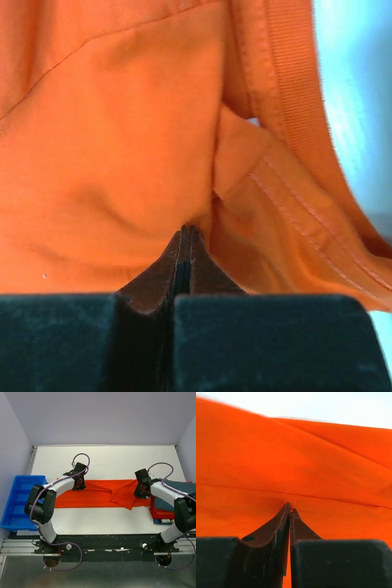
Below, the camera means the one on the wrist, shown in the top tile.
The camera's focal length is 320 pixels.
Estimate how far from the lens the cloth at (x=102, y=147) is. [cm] Maybe 13.4 centimeters.
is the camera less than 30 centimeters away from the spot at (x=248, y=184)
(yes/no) Yes.
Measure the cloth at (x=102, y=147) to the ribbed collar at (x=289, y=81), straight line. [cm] Best guess: 7.9 centimeters.
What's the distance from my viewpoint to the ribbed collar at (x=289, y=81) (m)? Somewhere near 0.118 meters.
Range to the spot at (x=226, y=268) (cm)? The camera is 13.8 centimeters from the spot at (x=226, y=268).
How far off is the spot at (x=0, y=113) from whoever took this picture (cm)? About 12.9 centimeters from the camera.
